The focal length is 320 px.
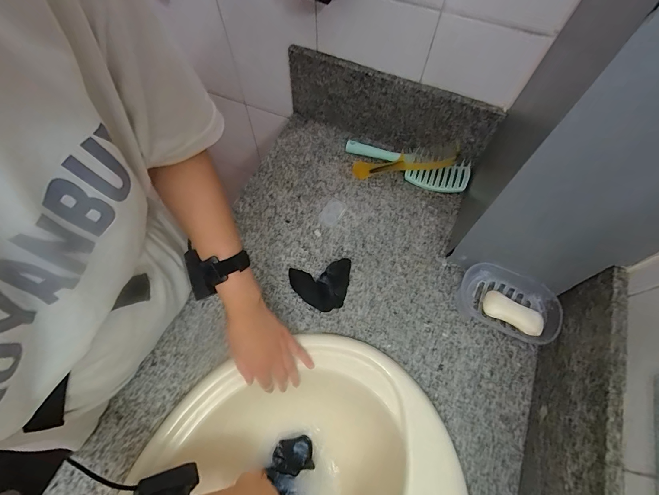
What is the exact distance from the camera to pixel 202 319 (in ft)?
1.73

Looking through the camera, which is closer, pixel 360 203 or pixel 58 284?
pixel 58 284

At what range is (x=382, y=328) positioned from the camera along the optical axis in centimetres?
53.2

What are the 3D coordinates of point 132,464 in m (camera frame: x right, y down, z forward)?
(-0.269, 0.298, 0.439)

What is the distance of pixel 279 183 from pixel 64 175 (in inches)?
17.42

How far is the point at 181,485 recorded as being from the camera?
39.9 centimetres

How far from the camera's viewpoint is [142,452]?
44.6cm

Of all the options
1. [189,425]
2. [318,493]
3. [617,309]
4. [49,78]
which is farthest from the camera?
[318,493]

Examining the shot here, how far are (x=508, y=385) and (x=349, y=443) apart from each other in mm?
271

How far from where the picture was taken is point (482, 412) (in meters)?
0.48

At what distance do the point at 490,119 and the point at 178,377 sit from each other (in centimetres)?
67.2

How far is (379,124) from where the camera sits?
2.165ft

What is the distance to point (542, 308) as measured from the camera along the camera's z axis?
520 millimetres

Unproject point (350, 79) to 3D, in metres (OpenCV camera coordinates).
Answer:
(0.038, -0.312, 0.596)

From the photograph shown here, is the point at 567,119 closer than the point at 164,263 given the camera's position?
Yes

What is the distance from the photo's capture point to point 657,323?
0.37 metres

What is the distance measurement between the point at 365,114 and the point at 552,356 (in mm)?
537

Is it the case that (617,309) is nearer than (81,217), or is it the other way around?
(81,217)

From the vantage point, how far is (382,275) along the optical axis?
0.57m

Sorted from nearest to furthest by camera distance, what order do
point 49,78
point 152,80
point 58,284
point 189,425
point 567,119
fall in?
point 49,78
point 58,284
point 152,80
point 567,119
point 189,425

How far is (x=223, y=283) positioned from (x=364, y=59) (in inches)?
17.51

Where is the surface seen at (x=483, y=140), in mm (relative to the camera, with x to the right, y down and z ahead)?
(292, -203, 606)

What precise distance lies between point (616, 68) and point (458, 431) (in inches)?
18.40
